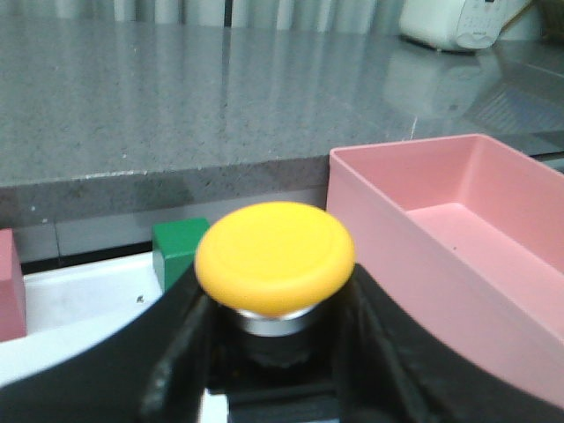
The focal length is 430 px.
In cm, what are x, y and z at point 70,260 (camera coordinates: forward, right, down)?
(39.2, -19.1, 6.2)

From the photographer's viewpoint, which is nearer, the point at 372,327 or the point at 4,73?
the point at 372,327

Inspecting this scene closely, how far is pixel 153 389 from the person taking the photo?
0.063 metres

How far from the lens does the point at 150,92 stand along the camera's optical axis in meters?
0.538

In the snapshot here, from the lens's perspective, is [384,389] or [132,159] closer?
[384,389]

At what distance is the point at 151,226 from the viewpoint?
0.407 meters

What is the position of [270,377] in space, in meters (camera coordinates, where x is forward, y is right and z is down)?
(0.108, -0.003, 0.046)

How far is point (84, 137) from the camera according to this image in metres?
0.407

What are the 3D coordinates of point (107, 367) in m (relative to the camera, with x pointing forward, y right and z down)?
(0.067, -0.027, 0.027)

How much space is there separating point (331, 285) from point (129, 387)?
0.050m

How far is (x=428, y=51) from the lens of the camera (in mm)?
1044

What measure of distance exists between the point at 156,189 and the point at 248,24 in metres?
0.721

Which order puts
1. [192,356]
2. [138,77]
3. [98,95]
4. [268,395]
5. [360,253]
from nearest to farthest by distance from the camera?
[192,356] → [268,395] → [360,253] → [98,95] → [138,77]

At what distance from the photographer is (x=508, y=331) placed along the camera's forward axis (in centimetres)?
28.3

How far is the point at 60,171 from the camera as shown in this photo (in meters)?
0.352

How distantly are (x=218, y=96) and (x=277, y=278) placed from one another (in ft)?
1.626

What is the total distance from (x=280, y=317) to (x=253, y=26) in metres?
0.997

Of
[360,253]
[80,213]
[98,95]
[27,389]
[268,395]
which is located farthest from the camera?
[98,95]

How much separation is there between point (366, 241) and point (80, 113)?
320 millimetres

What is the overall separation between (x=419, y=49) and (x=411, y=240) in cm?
82.9

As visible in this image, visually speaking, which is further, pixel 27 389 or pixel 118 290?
pixel 118 290

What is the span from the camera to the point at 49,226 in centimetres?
36.1

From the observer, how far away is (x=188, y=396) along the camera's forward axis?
83mm
